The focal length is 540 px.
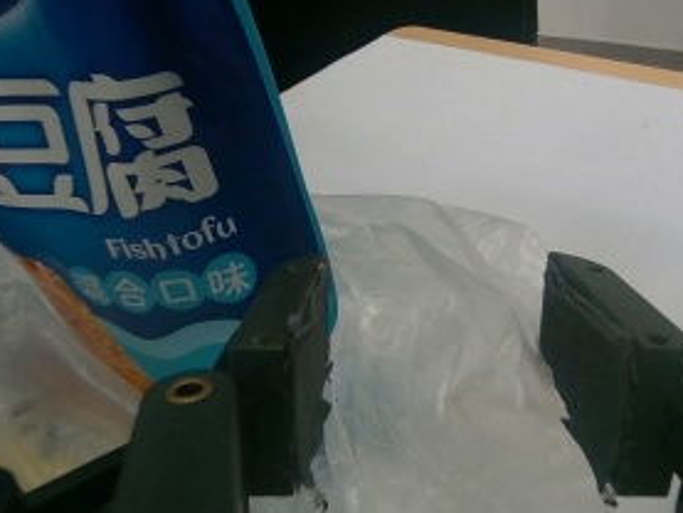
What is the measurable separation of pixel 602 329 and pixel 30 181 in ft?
0.486

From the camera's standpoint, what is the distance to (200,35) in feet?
0.391

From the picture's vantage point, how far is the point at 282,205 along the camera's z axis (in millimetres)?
148

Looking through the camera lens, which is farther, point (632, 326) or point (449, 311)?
point (449, 311)

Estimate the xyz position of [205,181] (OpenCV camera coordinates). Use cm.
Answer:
(-3.5, -1.9, 14.3)

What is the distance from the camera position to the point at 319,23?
132.8 cm

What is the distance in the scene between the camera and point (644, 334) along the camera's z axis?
0.069 meters

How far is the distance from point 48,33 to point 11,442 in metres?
0.173

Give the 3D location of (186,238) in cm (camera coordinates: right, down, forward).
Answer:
(-4.2, -0.5, 15.0)

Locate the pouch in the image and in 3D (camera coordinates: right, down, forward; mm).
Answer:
[104, 156], at (-59, -25, 140)

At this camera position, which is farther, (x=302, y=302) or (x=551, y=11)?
(x=551, y=11)

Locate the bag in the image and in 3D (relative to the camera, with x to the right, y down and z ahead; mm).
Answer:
(437,341), at (42, 37, 232)

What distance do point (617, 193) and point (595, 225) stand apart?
0.100ft

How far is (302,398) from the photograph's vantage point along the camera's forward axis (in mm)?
78

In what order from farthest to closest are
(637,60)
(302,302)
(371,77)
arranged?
(637,60)
(371,77)
(302,302)

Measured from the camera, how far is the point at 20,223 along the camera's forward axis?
165mm

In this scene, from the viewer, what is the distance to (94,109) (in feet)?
0.438

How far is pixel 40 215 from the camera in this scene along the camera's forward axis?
0.159 m

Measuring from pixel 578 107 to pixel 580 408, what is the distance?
33.1 centimetres
